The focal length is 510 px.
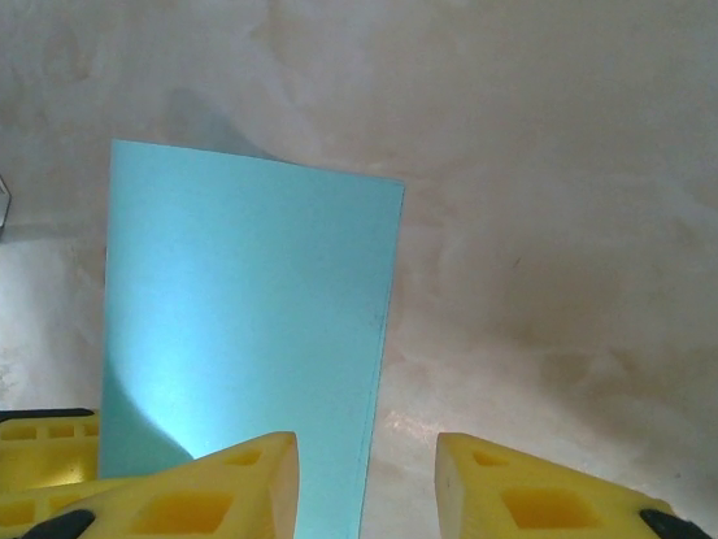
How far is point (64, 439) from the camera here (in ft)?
0.548

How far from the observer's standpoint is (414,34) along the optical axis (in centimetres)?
11.2

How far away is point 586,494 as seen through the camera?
0.068m

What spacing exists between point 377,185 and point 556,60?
47 mm

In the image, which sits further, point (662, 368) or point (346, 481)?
point (346, 481)

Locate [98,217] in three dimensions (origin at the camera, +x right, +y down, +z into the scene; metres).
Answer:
(-0.102, -0.020, 0.199)

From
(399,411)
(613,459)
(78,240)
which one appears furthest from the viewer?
(78,240)

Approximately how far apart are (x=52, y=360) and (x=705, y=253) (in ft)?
0.848

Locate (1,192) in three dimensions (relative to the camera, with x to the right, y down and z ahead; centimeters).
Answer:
(-17.1, -3.7, 24.3)

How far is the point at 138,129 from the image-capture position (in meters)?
0.176

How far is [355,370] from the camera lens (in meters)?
0.134

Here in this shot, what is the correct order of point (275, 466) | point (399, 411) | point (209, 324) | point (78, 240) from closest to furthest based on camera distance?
point (275, 466) → point (399, 411) → point (209, 324) → point (78, 240)

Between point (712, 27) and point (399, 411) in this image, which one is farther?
point (399, 411)

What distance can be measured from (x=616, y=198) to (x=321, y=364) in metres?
0.083

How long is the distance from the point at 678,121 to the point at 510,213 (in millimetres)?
33

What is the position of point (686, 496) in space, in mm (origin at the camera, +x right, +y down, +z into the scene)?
(61, 42, 93)

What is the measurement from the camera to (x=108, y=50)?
0.592 feet

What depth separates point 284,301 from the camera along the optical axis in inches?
5.54

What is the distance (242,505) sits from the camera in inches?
2.60

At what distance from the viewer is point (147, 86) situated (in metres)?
0.170

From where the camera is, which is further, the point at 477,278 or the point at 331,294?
the point at 331,294

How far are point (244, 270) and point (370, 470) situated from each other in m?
0.064
